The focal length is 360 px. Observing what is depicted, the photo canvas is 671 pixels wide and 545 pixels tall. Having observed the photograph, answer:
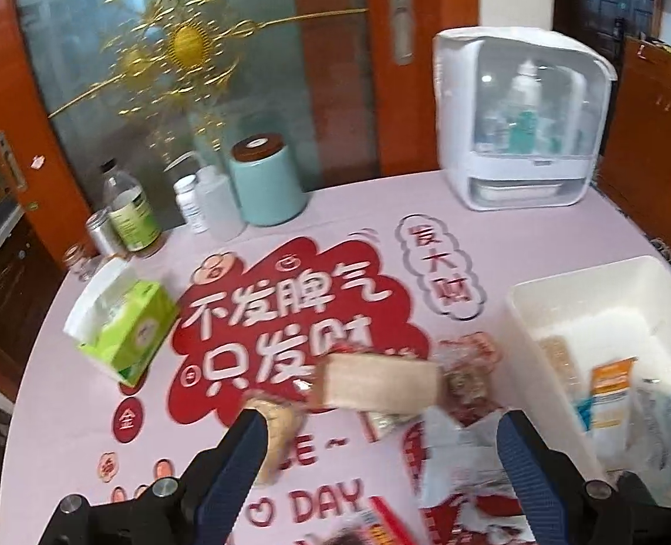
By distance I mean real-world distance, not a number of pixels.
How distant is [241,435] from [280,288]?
1.345 feet

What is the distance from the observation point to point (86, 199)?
0.61 m

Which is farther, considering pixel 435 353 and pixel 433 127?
pixel 433 127

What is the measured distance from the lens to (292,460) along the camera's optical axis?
32.2 cm

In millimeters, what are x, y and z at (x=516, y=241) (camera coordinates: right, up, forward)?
(273, 54, 503)

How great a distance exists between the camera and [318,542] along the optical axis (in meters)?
0.26

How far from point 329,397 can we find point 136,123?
1.955 feet

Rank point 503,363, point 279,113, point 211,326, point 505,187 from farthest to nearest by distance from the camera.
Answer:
point 279,113 → point 505,187 → point 211,326 → point 503,363

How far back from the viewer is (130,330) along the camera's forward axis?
0.40 metres

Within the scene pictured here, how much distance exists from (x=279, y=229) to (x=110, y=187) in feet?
1.04

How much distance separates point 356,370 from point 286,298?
176 millimetres

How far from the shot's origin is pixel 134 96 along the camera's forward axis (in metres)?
0.53

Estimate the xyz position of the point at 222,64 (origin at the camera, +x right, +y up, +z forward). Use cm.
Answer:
(-20.1, 35.8, 52.5)

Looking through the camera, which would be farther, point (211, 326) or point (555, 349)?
point (211, 326)

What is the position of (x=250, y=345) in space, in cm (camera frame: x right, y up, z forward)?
(-10.6, -8.8, 43.6)

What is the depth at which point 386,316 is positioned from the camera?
1.428 feet

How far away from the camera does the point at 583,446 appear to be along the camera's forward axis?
20.4 cm

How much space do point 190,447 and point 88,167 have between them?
1.901 ft

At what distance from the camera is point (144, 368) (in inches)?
16.84

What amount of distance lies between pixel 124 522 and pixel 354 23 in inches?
26.23

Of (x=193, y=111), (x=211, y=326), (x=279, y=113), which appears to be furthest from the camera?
(x=279, y=113)

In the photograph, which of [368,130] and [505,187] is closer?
[505,187]

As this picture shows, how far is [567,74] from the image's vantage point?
0.40m
